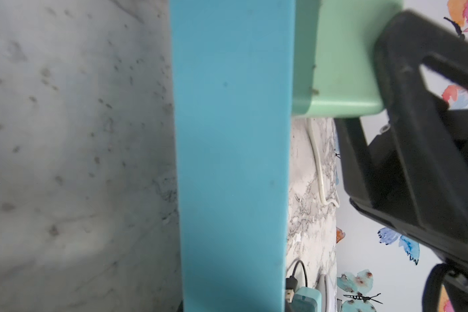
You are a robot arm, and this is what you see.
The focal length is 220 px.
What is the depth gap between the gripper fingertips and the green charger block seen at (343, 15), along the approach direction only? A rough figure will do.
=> Roughly 2 cm.
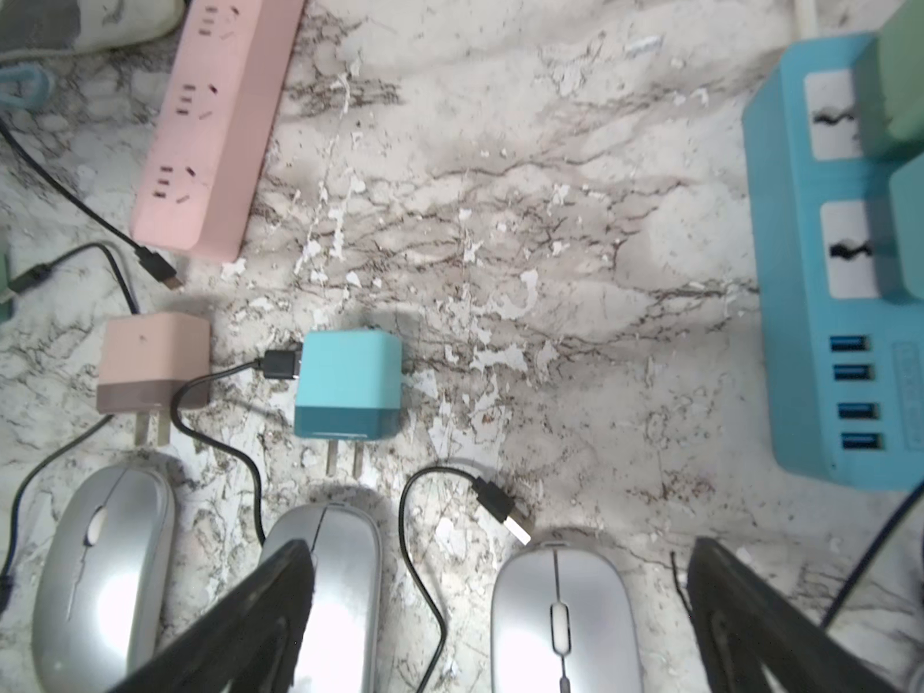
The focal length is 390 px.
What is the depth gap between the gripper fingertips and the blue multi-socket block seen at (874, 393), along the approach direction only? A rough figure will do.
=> Roughly 5 cm.
